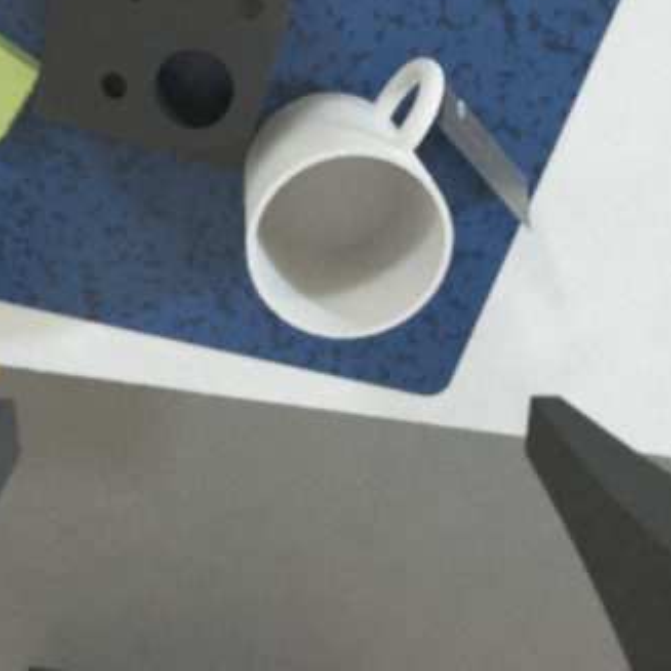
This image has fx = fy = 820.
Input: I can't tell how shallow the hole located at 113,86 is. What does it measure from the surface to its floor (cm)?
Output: 1.5 cm
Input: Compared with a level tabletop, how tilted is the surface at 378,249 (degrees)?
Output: 90°
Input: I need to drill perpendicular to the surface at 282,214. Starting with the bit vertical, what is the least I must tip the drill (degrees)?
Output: 0°
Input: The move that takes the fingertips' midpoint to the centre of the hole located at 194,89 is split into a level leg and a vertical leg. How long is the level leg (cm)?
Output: 2.6 cm
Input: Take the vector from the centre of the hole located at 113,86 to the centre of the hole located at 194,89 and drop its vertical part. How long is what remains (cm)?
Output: 3.7 cm
